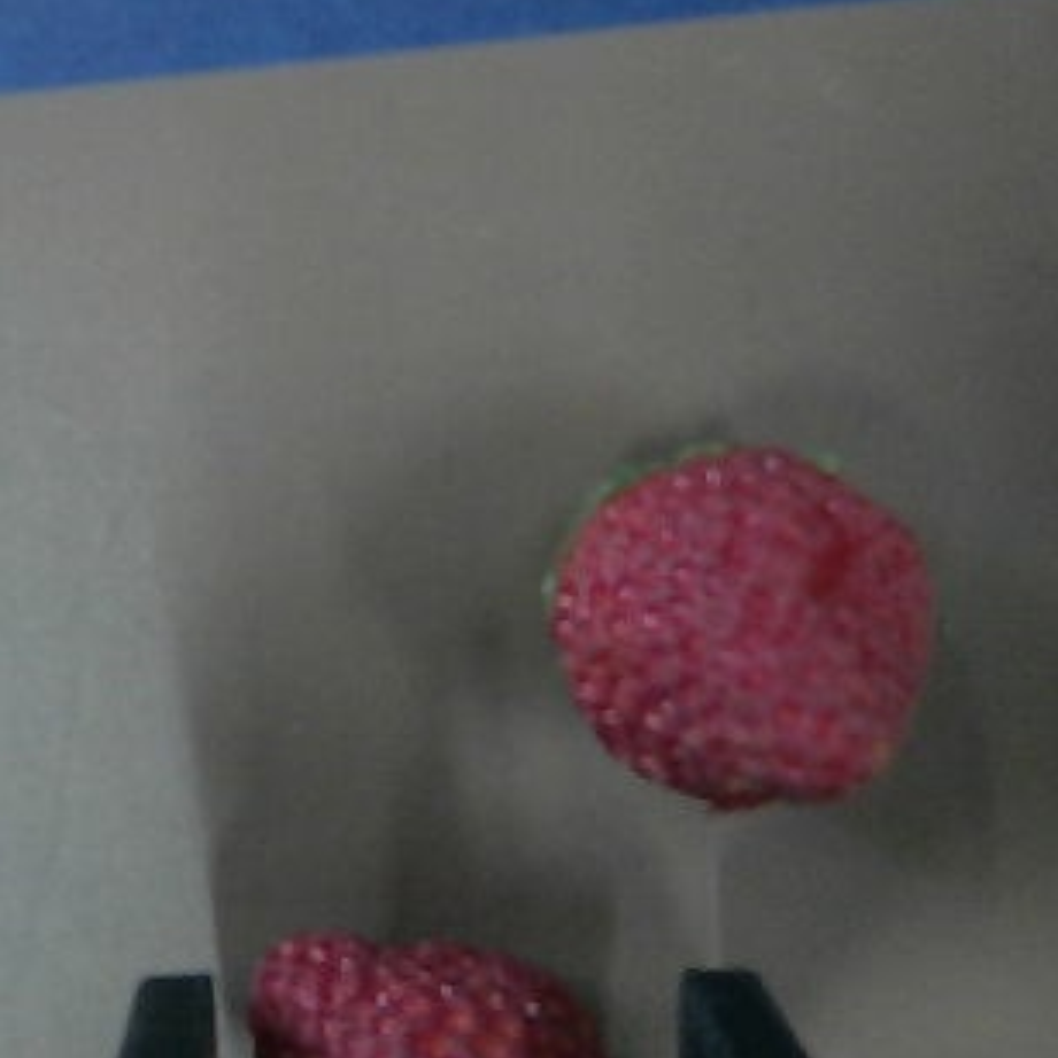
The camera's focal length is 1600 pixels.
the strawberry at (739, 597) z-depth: 5.0 in
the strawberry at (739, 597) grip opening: 1.2 in
